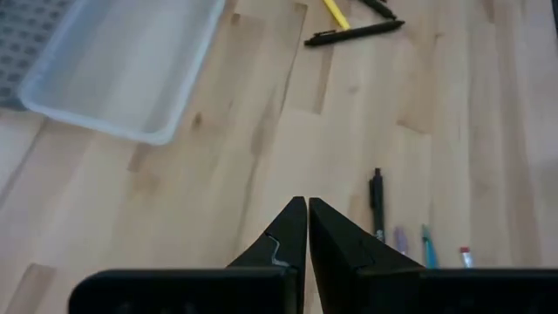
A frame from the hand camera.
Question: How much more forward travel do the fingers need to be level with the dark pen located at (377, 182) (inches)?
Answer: 6.8 inches from the fingertips.

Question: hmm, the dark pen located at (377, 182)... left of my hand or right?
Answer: My answer: right.

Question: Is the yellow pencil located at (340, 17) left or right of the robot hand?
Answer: It's right for the yellow pencil located at (340, 17).

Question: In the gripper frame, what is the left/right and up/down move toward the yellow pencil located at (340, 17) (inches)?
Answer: Move 2.6 inches right and 4.1 inches up.

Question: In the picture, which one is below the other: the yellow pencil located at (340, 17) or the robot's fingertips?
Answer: The robot's fingertips appear below the yellow pencil located at (340, 17) in the picture.

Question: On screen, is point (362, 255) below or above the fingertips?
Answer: Point (362, 255) appears below the fingertips in the picture.

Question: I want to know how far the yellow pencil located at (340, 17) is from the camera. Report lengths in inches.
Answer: It's about 14.3 inches away.

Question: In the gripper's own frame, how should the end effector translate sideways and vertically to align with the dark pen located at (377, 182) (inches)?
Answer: You'd move 3.5 inches right and 2.7 inches down.

